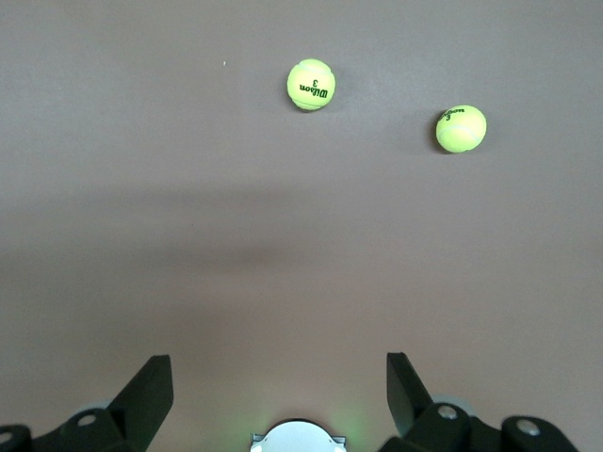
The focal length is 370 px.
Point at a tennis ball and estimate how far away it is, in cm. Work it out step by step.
Pixel: (311, 82)
Endpoints: (311, 59), (311, 109)
Size in the image = 109 − 59 = 50 px
Physical size ≈ 6.6 cm
Distance from the camera = focal length × physical size / size in the image = 370 × 6.6 / 50 = 48.8 cm
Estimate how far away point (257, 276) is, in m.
0.632
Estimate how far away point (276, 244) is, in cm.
61.7
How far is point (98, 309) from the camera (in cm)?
65.7
